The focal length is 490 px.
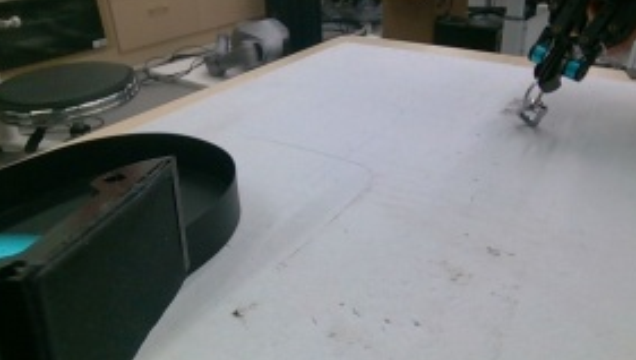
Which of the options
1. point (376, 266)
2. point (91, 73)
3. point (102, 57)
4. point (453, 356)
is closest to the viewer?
point (453, 356)

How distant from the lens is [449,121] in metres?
0.447

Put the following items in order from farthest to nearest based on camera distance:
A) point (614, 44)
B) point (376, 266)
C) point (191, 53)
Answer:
1. point (191, 53)
2. point (614, 44)
3. point (376, 266)

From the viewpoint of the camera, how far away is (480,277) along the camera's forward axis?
26.3 centimetres

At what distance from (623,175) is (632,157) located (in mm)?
37

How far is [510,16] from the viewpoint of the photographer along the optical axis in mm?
1928

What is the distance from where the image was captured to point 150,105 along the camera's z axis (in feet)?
7.684

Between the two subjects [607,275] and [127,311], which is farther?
[607,275]

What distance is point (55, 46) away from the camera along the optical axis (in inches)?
103.90

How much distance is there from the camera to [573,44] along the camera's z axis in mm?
374

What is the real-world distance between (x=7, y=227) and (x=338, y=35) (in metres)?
3.101

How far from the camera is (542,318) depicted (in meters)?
0.234

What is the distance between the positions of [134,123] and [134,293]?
19.38 inches

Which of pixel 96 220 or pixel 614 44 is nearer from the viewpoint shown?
pixel 96 220

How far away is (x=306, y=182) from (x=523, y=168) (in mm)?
165

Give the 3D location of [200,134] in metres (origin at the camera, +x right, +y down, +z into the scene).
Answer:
(-0.103, -0.041, 0.447)

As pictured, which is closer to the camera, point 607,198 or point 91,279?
point 91,279

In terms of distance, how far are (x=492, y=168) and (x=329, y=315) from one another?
18.8 centimetres

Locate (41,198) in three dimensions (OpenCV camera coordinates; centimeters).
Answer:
(-18.6, 1.2, 35.5)

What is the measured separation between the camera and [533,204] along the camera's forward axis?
12.56 inches

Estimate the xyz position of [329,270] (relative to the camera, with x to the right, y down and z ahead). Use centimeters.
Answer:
(0.7, 5.0, 27.7)

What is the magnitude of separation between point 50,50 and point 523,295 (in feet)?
9.470

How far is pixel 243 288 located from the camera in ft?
0.883
